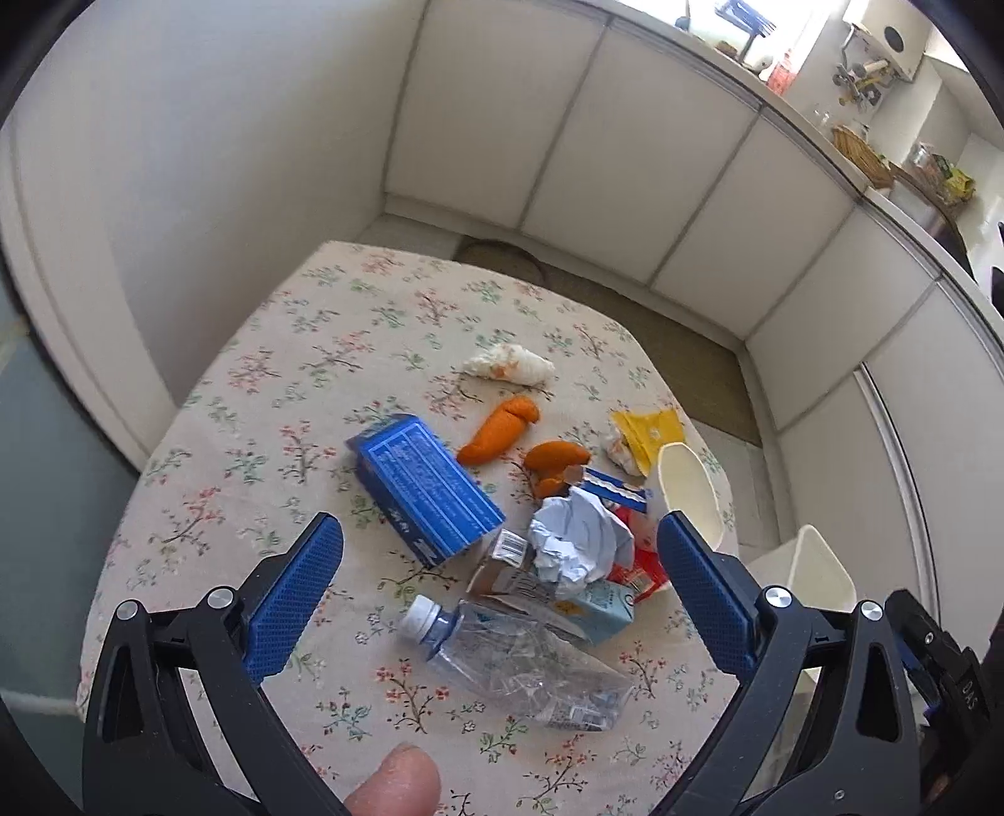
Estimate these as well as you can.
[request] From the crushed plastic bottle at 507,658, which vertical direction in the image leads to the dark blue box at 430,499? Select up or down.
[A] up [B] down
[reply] [A] up
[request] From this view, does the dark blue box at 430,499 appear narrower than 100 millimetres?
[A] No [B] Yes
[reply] [B] Yes
